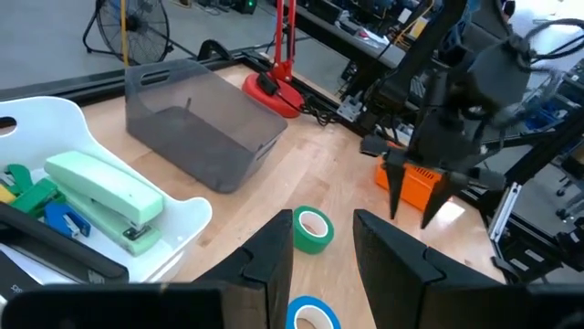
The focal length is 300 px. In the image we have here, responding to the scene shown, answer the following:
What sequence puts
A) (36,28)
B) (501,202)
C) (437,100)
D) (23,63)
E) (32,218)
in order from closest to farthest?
(32,218) → (437,100) → (501,202) → (23,63) → (36,28)

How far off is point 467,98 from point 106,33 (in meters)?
2.454

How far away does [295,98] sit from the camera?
0.666 meters

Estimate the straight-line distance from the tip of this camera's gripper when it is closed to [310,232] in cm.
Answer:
28.4

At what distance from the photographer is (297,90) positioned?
75.5 cm

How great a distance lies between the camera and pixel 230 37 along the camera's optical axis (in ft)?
11.455

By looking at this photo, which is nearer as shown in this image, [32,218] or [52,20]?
[32,218]

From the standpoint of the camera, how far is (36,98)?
0.256 meters

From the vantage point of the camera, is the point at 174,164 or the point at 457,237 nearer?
the point at 174,164

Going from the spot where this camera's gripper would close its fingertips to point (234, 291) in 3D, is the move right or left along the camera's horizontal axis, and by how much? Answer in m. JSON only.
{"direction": "left", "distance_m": 0.018}

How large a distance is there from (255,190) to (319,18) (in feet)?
2.680

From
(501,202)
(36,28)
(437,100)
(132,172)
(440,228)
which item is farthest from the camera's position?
(36,28)

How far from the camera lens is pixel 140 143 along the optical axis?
390 millimetres

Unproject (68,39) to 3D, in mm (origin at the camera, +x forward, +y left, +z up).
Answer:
(2044, 1577, 891)

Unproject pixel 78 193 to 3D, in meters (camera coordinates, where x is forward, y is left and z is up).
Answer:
(0.272, 0.201, -0.024)

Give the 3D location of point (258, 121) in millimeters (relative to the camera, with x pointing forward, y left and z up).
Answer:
(464, 56, 72)

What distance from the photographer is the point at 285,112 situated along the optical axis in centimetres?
63.8

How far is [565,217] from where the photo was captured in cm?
354.7

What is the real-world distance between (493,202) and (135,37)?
87.25 inches

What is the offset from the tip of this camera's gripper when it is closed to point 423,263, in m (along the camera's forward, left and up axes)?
(-0.044, -0.019, -0.002)

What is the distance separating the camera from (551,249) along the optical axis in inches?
28.24

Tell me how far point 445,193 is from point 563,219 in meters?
4.359

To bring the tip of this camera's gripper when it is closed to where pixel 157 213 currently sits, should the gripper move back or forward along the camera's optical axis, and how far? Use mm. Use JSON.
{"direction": "forward", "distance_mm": 158}

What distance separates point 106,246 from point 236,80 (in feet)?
1.607

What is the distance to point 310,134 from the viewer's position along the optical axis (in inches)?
24.94

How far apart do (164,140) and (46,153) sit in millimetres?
120

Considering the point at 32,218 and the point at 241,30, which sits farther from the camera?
the point at 241,30
